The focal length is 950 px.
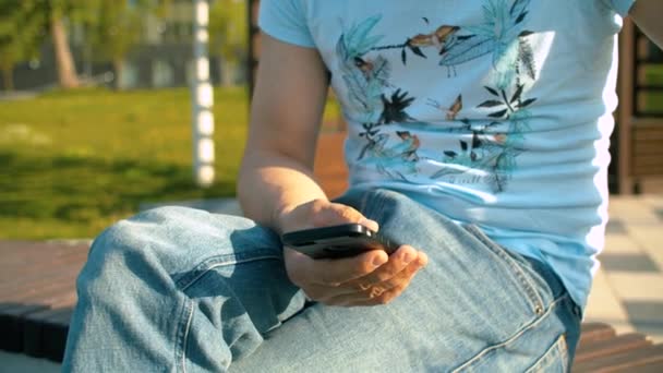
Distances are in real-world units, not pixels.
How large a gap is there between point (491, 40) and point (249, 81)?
20.5ft

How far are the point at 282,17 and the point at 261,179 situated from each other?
0.31 m

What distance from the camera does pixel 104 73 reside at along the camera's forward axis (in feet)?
147

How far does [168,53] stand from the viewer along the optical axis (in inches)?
1810

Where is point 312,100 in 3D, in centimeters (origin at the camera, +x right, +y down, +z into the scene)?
(-4, -17, 182)

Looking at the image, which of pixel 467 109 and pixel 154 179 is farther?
pixel 154 179

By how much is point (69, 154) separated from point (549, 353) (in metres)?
10.5

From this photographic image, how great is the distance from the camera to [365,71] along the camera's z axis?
5.52 feet

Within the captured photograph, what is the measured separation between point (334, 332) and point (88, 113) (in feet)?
53.7

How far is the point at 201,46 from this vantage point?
880 cm

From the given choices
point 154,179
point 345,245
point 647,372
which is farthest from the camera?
point 154,179

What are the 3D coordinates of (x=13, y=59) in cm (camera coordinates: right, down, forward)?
(-1088, -435, 3238)

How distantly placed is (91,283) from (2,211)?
23.2ft

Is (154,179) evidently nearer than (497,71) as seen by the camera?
No

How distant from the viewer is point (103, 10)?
103ft

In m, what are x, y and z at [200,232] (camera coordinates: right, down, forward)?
(-0.20, 0.07, 1.40)

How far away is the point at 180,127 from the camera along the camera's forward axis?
14.6 m

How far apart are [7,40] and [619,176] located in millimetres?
18918

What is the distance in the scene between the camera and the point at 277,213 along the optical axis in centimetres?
158

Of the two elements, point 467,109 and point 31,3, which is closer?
point 467,109

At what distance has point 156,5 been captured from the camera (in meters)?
35.4

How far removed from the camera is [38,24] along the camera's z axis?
20.9 m

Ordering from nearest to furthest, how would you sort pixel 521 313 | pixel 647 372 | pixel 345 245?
pixel 345 245
pixel 521 313
pixel 647 372
